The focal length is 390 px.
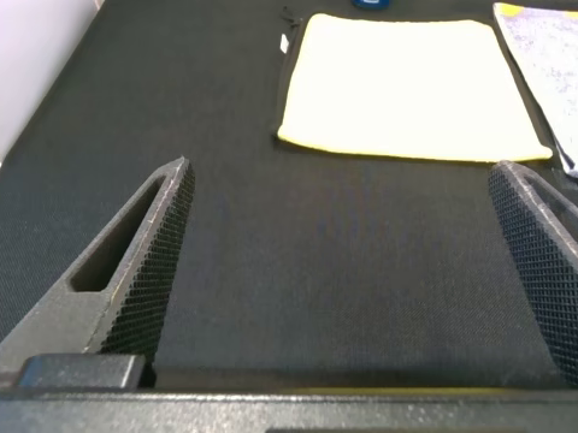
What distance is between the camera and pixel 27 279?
1.094ft

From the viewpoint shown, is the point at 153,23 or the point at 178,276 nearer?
the point at 178,276

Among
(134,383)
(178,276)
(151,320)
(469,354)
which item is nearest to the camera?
(134,383)

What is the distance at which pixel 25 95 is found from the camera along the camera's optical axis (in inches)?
18.80

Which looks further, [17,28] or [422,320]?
[17,28]

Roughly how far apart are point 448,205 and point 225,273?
228mm

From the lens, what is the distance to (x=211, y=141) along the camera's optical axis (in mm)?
446

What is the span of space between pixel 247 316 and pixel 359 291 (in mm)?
95

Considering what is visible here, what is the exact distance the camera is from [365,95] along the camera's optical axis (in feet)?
1.590

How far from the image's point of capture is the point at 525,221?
0.098m

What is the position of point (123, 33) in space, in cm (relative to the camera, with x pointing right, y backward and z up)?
(-25.2, -60.0, 28.1)

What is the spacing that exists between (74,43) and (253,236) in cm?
44.9

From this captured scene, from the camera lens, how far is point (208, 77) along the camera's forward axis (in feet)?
1.725

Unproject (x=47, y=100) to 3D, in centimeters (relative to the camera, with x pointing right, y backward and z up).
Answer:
(-30.0, -49.3, 14.5)

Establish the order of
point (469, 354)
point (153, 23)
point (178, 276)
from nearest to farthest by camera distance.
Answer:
1. point (469, 354)
2. point (178, 276)
3. point (153, 23)

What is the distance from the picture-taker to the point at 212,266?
0.342 metres

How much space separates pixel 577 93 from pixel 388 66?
0.807 ft

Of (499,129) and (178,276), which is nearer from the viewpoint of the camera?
(178,276)

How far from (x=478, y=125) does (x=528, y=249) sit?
1.329 feet

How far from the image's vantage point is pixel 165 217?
101 mm

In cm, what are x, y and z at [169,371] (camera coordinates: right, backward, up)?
(-8.7, -28.7, -11.3)

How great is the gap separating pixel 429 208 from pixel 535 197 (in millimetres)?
293

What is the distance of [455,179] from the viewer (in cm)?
40.5
